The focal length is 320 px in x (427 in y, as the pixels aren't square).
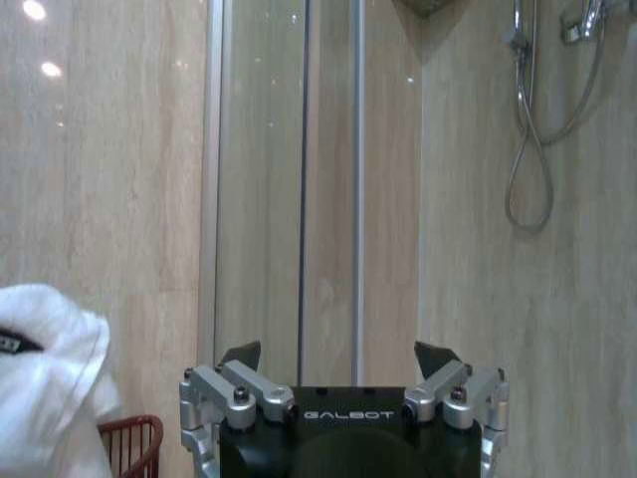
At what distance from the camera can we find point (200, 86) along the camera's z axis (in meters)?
0.79

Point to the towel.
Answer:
(44, 382)

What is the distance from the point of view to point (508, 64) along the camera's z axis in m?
1.06

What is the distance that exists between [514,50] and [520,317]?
0.62m

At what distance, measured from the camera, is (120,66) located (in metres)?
0.69

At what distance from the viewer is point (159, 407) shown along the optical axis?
729 millimetres

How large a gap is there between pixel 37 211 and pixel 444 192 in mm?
1177

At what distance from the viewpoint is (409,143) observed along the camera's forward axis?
126.7 cm

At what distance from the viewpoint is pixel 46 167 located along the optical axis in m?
0.62

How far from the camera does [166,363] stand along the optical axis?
0.74 metres

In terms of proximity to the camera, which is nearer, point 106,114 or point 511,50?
point 106,114

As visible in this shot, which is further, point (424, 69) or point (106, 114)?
point (424, 69)

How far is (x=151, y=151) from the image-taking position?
72.6cm

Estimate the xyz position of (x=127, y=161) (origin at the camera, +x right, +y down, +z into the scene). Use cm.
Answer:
(-41.6, -12.9, 69.8)

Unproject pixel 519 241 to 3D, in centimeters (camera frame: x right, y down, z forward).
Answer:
(62.6, 0.0, 101.3)

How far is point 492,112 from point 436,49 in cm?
32.7

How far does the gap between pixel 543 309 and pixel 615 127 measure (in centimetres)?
40.5

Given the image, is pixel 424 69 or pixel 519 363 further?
pixel 424 69
